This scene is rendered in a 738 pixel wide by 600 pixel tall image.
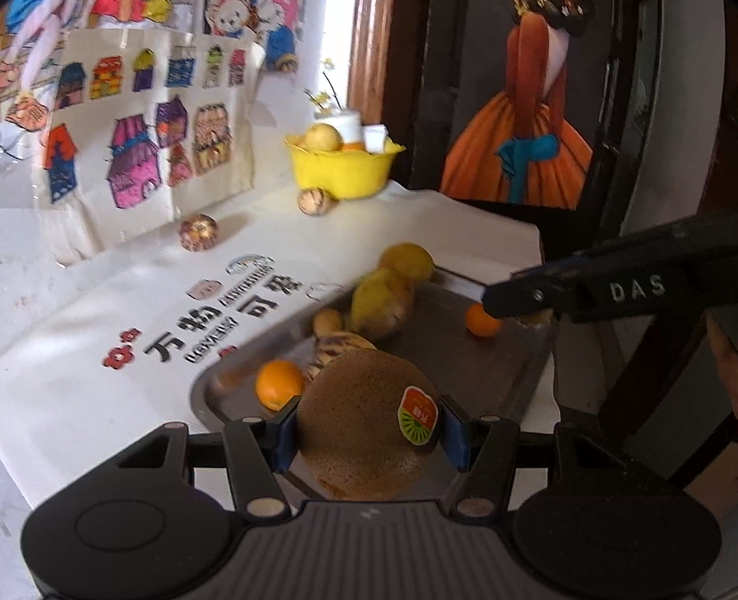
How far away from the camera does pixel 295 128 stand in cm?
64.3

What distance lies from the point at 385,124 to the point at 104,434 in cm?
72.6

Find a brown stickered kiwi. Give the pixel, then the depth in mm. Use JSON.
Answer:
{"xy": [362, 416], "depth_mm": 113}

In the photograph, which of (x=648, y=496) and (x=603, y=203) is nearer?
(x=648, y=496)

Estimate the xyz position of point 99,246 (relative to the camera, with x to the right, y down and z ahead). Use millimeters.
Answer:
(-301, -64, 313)

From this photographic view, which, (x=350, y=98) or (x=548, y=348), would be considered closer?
(x=548, y=348)

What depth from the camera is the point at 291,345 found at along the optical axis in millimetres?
296

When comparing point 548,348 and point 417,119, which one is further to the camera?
point 417,119

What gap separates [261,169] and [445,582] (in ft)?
2.154

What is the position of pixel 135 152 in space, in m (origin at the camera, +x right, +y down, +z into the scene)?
(-0.280, -0.180, 0.337)

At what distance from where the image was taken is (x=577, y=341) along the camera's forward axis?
1363 mm

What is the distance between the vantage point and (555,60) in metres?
0.808

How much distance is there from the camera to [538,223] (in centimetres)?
114.5

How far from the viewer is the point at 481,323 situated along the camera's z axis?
12.44 inches

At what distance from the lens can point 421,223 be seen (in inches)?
22.11

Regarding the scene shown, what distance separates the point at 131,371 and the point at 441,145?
0.906 metres

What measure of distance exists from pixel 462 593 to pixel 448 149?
1.011 meters

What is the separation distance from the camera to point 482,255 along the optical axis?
1.602 feet
